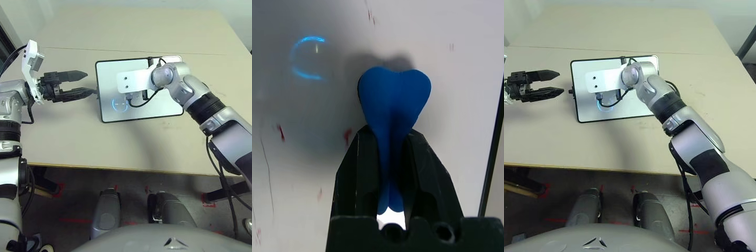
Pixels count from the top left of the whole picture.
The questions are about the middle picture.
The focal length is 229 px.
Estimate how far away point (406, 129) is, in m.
0.111
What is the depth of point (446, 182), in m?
0.083
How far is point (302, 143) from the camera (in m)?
0.125
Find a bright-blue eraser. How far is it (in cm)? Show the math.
Pixel: (392, 103)
Opposite edges: (394, 71), (394, 210)
Span in the image = 210 − 71 = 139 px
Real span ≈ 6.9 cm
Depth = focal length × real span / span in the image = 229 × 6.9 / 139 = 11.4 cm
